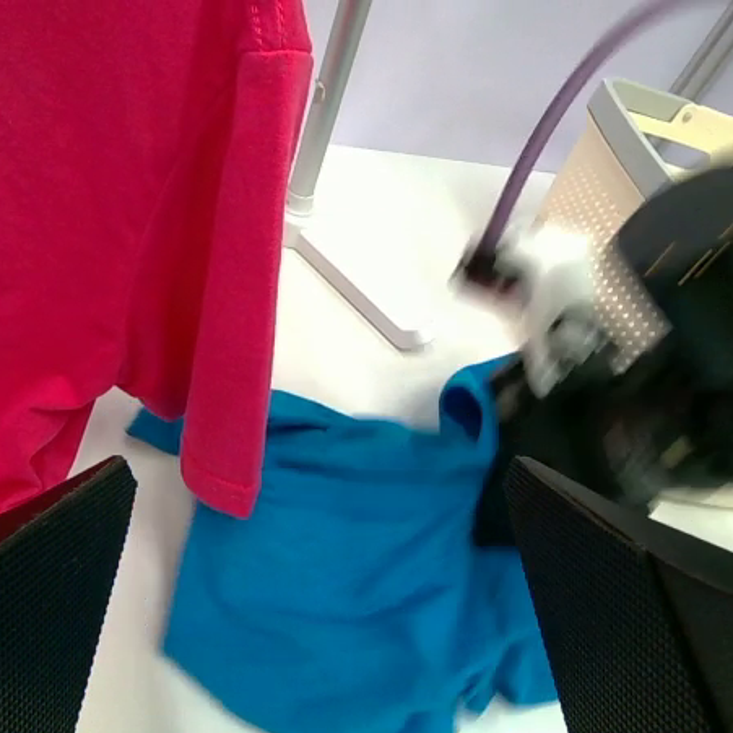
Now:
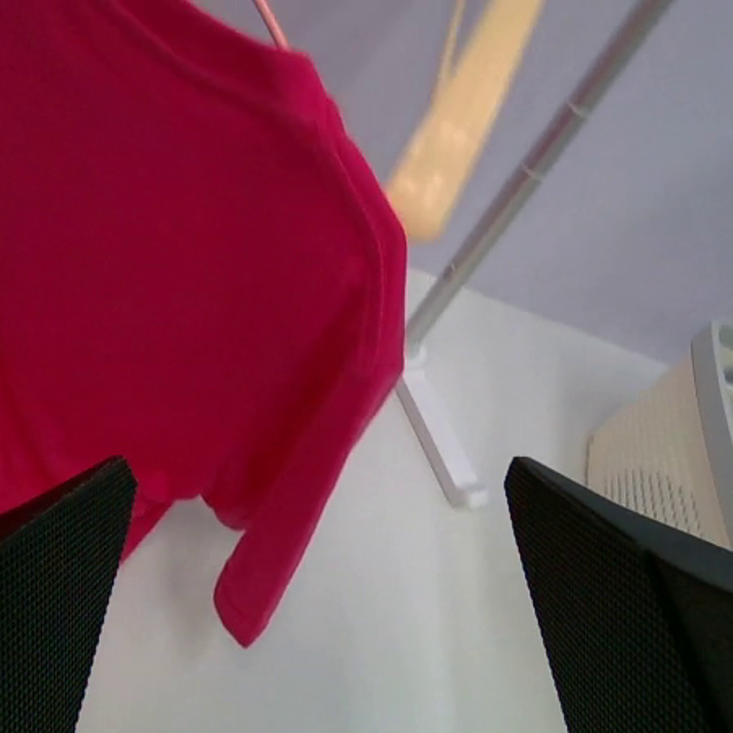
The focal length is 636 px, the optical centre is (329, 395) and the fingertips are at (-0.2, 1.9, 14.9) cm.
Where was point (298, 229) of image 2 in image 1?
out of view
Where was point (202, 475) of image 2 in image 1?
[108, 363]
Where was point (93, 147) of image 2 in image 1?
out of view
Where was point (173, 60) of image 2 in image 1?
out of view
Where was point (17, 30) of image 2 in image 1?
out of view
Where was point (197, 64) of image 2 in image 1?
out of view
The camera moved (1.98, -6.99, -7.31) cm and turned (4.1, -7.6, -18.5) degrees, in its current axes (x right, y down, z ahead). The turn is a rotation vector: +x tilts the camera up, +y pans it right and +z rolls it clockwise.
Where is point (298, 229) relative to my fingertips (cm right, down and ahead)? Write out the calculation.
Same point in image 1: out of view, so can't triangulate
Depth by eye ≈ 26.6 cm
Right of the camera = (x − centre x) × depth / focal length = (298 − 329) × 26.6 / 636 = -1.3 cm
Down from the camera = (y − centre y) × depth / focal length = (229 − 395) × 26.6 / 636 = -6.9 cm
Offset = (right, down, depth) − fingertips = (-1.3, -6.9, 26.6) − (-0.2, 1.9, 14.9) = (-1.1, -8.8, 11.7) cm
Between the fingers? no
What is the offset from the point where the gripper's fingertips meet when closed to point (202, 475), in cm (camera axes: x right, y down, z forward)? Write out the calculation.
Same point in image 1: (108, 363)
Lens distortion: small
Corrected for the turn = (108, 363) rotated by (-4.1, 7.6, 18.5) degrees = (212, 356)
Parallax in y = 356 − 475 = -119 px
Pixels from centre = 356 − 395 = -39 px
Depth = (focal length × move down − pixels from centre × move ahead) / parallax = (636 × (-6.99) − (-39) × (-7.31)) / (-119) = (-4445.64 − 285.09) / (-119) = -4730.73 / (-119) = 39.8 cm
Right of the camera = (x − centre x) × depth / focal length = (202 − 329) × 39.8 / 636 = -7.9 cm
Down from the camera = (y − centre y) × depth / focal length = (475 − 395) × 39.8 / 636 = 5.0 cm
Offset = (right, down, depth) − fingertips = (-7.9, 5.0, 39.8) − (-0.2, 1.9, 14.9) = (-7.7, 3.1, 24.9) cm
Between the fingers? no
